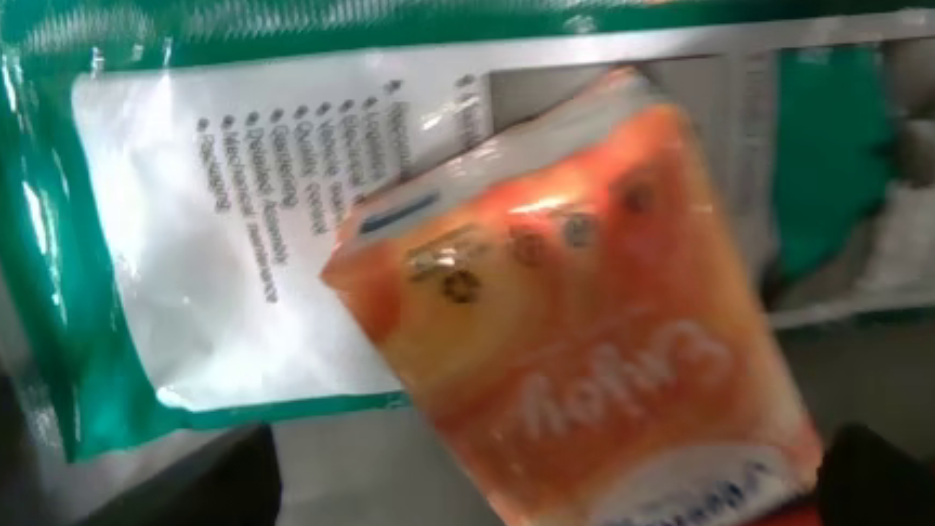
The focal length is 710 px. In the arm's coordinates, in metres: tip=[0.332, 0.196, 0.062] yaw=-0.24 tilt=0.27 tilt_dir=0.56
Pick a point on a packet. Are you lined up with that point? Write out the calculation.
Packet: pixel (535, 275)
Spot straight below the gripper: (528, 434)
Gap right in the picture ~ 0.000 m
Gap up in the picture ~ 0.025 m
Picture right, in the arm's axes = (cos(yaw), sin(yaw)) = (cos(-0.24), sin(-0.24)) = (0.971, -0.238)
Picture up, in the arm's axes = (-sin(yaw), cos(yaw)) = (0.238, 0.971)
Move = gap right * picture right + gap up * picture up = 0.000 * (0.971, -0.238) + 0.025 * (0.238, 0.971) = (0.006, 0.024) m
Goal = tip + move = (0.332, 0.196) + (0.006, 0.024) = (0.338, 0.220) m
Distance to move = sqrt(0.006**2 + 0.024**2) = 0.025 m
Lined up (within 0.02 m)? 0.025 >= 0.02, so no
